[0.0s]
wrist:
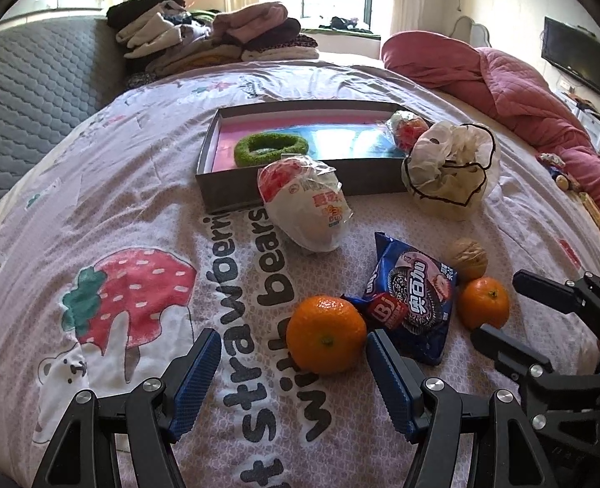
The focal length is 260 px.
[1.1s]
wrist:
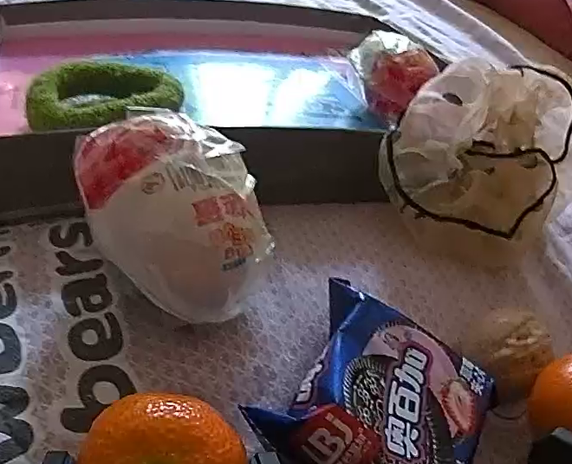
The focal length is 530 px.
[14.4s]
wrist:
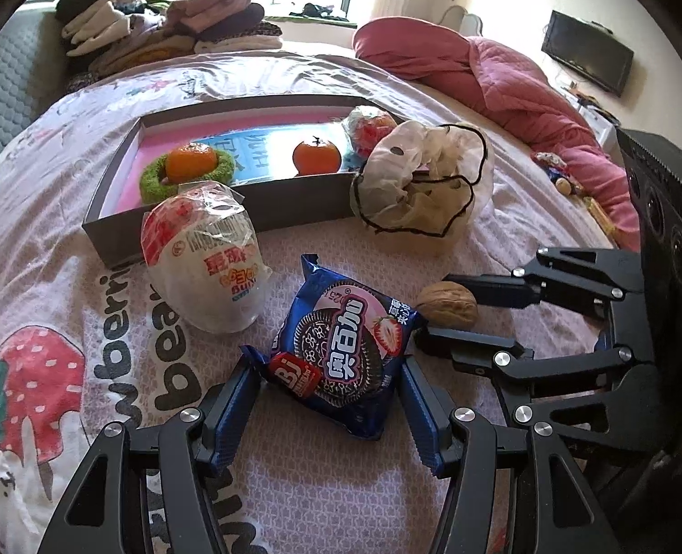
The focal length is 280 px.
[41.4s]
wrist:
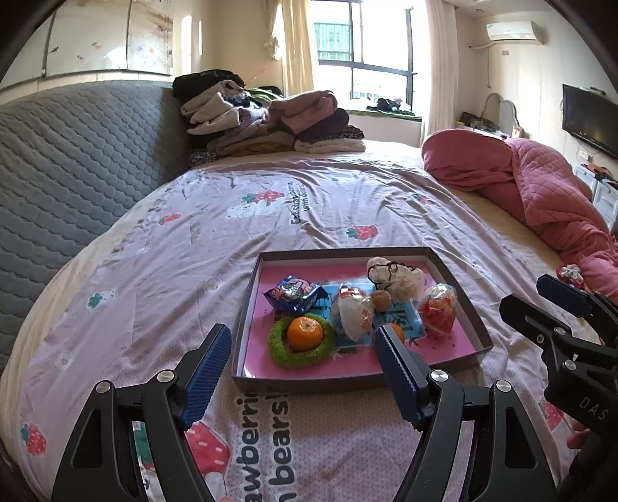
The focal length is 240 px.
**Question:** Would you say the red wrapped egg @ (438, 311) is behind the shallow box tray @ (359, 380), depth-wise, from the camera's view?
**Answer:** yes

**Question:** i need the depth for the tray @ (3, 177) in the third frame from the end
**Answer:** approx. 17.9 cm

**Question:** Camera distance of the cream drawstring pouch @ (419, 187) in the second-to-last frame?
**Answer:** approx. 17.4 cm

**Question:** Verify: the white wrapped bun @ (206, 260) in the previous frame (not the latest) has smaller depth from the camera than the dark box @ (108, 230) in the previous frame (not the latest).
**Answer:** yes

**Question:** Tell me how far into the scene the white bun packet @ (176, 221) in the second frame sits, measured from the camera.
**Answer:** approx. 14.0 cm

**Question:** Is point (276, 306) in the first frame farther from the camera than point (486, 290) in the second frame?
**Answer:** no

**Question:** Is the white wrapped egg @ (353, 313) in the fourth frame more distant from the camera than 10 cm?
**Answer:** yes

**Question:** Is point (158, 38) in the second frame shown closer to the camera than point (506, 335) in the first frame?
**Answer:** no

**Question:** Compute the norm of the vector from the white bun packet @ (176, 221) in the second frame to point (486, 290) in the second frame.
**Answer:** approx. 13.6 cm

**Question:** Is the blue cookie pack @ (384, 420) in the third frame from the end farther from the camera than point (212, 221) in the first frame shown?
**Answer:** no

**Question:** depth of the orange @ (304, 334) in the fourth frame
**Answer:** approx. 25.1 cm

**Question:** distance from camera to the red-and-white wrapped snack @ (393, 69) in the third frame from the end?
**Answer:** approx. 29.0 cm

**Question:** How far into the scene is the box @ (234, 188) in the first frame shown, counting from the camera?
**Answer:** approx. 20.2 cm

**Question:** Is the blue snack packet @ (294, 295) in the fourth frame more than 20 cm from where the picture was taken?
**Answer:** yes

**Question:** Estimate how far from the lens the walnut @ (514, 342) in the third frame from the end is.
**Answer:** approx. 16.4 cm

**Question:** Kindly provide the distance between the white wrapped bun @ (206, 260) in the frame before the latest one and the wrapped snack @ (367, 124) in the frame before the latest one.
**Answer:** approx. 19.4 cm

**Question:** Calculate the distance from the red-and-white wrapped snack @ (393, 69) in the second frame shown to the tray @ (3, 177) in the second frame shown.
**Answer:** approx. 21.1 cm

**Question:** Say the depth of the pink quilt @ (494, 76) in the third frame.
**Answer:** approx. 53.4 cm

